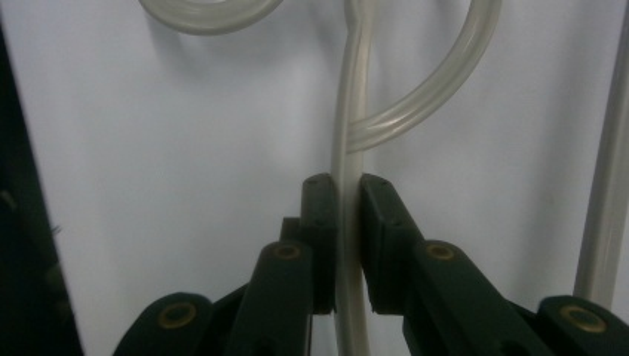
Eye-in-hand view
please estimate depth for the point at [408, 221]
Use metres.
0.074 meters.
How far is the point at [527, 95] from where the picture was taken? Use metres.
0.128 meters.
depth from camera for the point at [79, 24]
Use metres.
0.142 meters.
Estimate depth: the point at [64, 25]. Use metres.
0.143 meters.
depth of the point at [95, 233]
Use metres.
0.134 meters.
How far off is the point at [232, 85] from whoever took this picture? Use metres.
0.136 meters.
How far is it from the point at [79, 24] over to the point at [232, 85]? Use metres.
0.076 meters.
Estimate the distance that separates the point at [112, 212] and the point at [95, 233]. Use metres.
0.011 meters.
